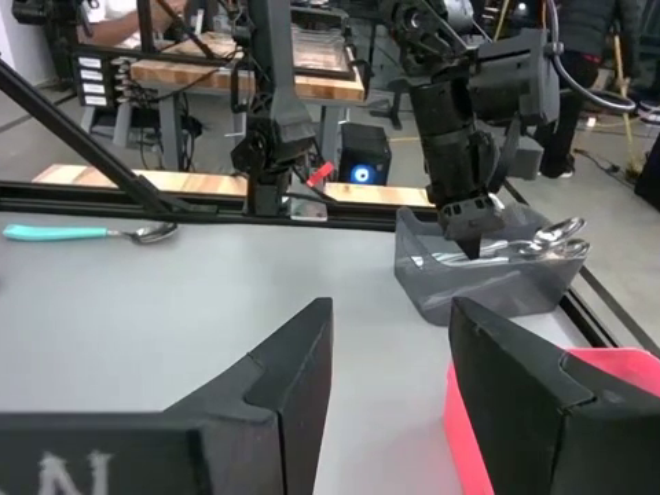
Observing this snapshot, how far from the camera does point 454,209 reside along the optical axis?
41.2cm

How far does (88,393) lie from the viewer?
371 millimetres

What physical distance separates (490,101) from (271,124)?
266mm

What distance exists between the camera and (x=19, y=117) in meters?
3.139

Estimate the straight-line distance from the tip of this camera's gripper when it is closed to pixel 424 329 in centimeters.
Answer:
37.7

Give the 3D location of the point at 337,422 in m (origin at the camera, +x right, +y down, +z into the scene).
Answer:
(0.007, 0.143, 0.364)

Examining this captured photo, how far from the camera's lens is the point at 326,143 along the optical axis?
1.596 meters

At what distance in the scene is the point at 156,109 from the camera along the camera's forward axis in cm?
171.7

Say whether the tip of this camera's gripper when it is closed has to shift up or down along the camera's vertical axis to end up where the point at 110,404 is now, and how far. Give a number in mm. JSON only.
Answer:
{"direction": "down", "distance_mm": 107}

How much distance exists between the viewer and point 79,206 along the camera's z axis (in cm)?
61.4

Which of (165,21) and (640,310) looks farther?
(640,310)

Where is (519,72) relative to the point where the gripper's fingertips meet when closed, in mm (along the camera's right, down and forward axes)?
(137, -161, 244)

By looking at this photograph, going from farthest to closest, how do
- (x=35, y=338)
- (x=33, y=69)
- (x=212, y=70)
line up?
(x=33, y=69) > (x=212, y=70) > (x=35, y=338)

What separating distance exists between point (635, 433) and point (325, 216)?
598 mm

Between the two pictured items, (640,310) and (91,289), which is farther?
(640,310)

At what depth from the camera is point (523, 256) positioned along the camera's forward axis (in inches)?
19.34

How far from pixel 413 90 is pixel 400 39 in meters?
0.046

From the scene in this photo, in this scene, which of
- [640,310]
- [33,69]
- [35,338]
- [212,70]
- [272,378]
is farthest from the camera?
[33,69]

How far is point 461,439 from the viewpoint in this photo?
0.318 meters

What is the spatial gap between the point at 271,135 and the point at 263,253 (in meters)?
0.147

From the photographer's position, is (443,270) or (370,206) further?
(370,206)

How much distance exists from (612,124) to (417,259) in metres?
5.039

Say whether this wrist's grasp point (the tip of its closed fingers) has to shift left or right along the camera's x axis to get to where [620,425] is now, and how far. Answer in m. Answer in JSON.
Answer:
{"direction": "right", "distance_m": 0.017}

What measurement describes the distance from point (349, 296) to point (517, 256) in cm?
19.6

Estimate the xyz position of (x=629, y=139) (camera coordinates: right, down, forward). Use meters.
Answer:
(2.766, -0.998, 3.904)

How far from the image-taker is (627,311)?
1.946 metres

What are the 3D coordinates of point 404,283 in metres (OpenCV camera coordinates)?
(0.088, 0.042, 0.519)
